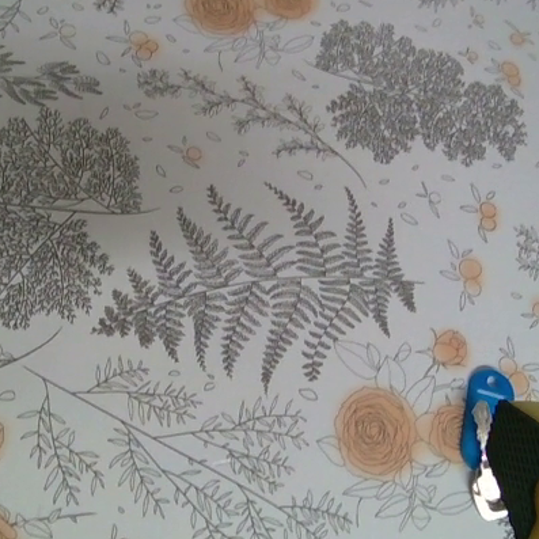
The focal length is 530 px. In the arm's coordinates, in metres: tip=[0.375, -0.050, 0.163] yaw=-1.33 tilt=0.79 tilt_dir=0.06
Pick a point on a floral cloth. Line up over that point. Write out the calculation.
Floral cloth: at (193, 193)
Spot straight below the gripper: (168, 420)
Error right in the picture ≈ 0.010 m
Error up in the picture ≈ 0.108 m
Picture right, in the arm's axes = (cos(yaw), sin(yaw)) = (cos(-1.33), sin(-1.33)) = (0.238, -0.971)
Picture up, in the arm's axes = (-sin(yaw), cos(yaw)) = (0.971, 0.238)
Move = error right * picture right + error up * picture up = 0.010 * (0.238, -0.971) + 0.108 * (0.971, 0.238) = (0.107, 0.016) m
New position = tip + move = (0.375, -0.050) + (0.107, 0.016) = (0.482, -0.034) m
Length of the move = sqrt(0.107^2 + 0.016^2) = 0.108 m
Lined up to begin with (within 0.02 m)? 0.108 >= 0.02, so no
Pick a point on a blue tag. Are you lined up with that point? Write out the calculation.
Blue tag: at (489, 384)
Spot straight below the gripper: (168, 420)
Error right in the picture ≈ 0.157 m
Error up in the picture ≈ 0.014 m
Picture right, in the arm's axes = (cos(yaw), sin(yaw)) = (cos(-1.33), sin(-1.33)) = (0.238, -0.971)
Picture up, in the arm's axes = (-sin(yaw), cos(yaw)) = (0.971, 0.238)
Move = error right * picture right + error up * picture up = 0.157 * (0.238, -0.971) + 0.014 * (0.971, 0.238) = (0.051, -0.149) m
New position = tip + move = (0.375, -0.050) + (0.051, -0.149) = (0.426, -0.199) m
Length of the move = sqrt(0.051^2 + (-0.149)^2) = 0.157 m
Lined up (within 0.02 m)? 0.157 >= 0.02, so no
